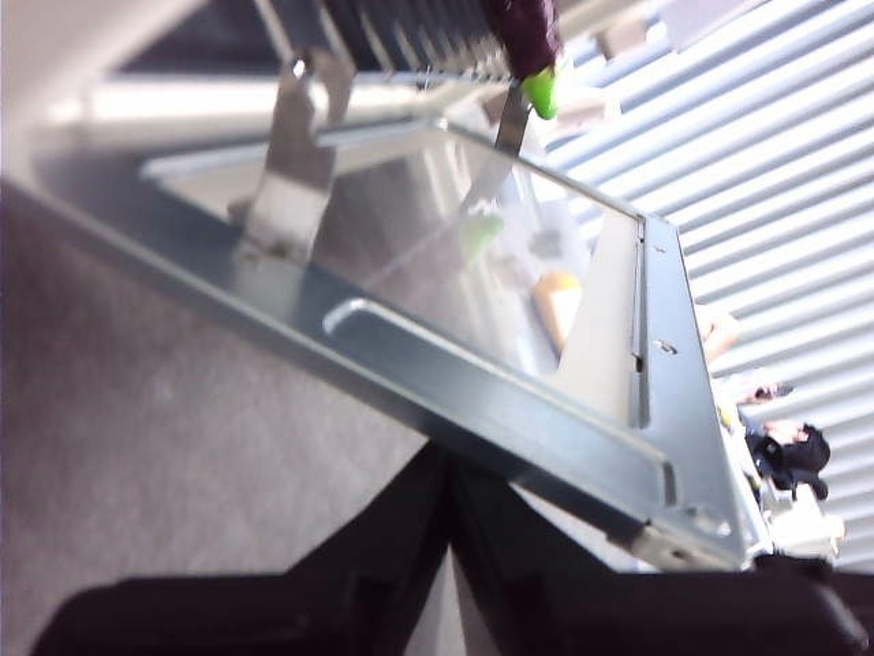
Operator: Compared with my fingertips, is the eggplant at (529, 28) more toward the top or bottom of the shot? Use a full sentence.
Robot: The eggplant at (529, 28) is closer to the top edge than the fingertips.
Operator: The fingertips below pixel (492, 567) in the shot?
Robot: No.
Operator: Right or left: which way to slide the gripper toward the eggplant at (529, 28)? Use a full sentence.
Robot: For alignment with the eggplant at (529, 28), the direction of travel is right.
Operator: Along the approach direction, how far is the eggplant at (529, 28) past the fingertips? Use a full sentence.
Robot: The forward distance from the fingertips along the approach axis to the eggplant at (529, 28) is 0.216m.
